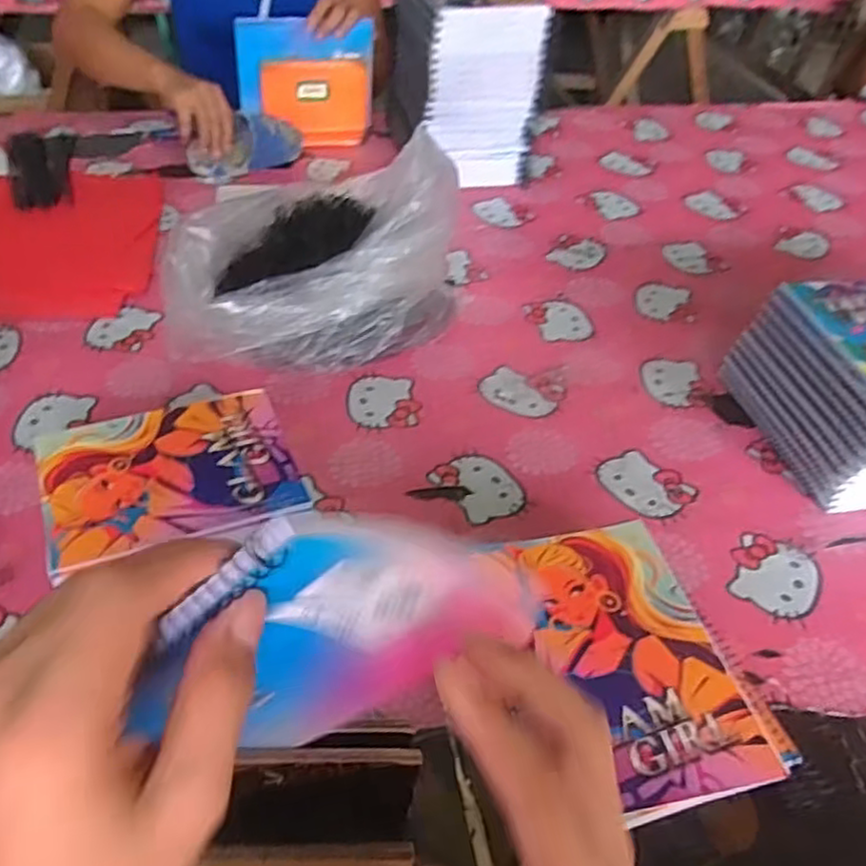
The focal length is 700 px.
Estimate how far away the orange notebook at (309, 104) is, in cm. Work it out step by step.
Edge pixels: (260, 103), (371, 103)
Real size ≈ 16.9 cm
Size in the image = 371 - 260 = 111 px
Depth = focal length × real size / size in the image = 700 × 16.9 / 111 = 106.6 cm
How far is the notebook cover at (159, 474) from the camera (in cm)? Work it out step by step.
Edge pixels: (47, 568), (318, 493)
Real size ≈ 22.6 cm
Size in the image = √((318 - 47)² + (568 - 493)²) = 281 px
Depth = focal length × real size / size in the image = 700 × 22.6 / 281 = 56.3 cm
